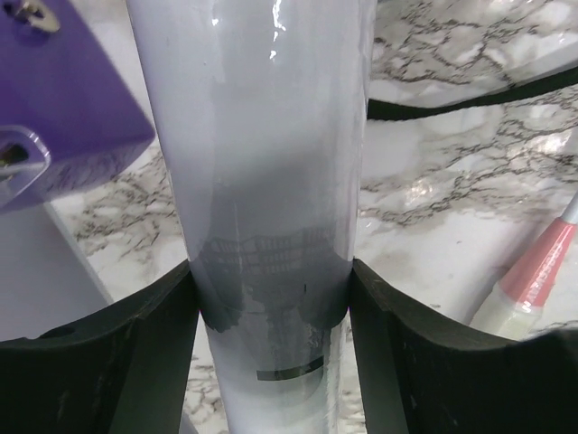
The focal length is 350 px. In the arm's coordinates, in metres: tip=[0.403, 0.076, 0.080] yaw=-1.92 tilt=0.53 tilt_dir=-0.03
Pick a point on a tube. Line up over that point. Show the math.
Tube: at (257, 81)
Where the gripper would land: (276, 265)
Gap right in the picture ~ 0.009 m (measured parallel to the ground, though from here the point appears left of the landing spot)
Gap up in the picture ~ 0.072 m
Picture right, in the arm's axes = (cos(yaw), sin(yaw)) = (cos(-1.92), sin(-1.92)) = (-0.342, -0.940)
Picture up, in the arm's axes = (-sin(yaw), cos(yaw)) = (0.940, -0.342)
Move = gap right * picture right + gap up * picture up = 0.009 * (-0.342, -0.940) + 0.072 * (0.940, -0.342) = (0.065, -0.033) m
Target = tip + move = (0.403, 0.076) + (0.065, -0.033) = (0.468, 0.043) m
Length of the move = sqrt(0.065**2 + (-0.033)**2) = 0.073 m
Lined up already (within 0.02 m)? 0.073 >= 0.02, so no
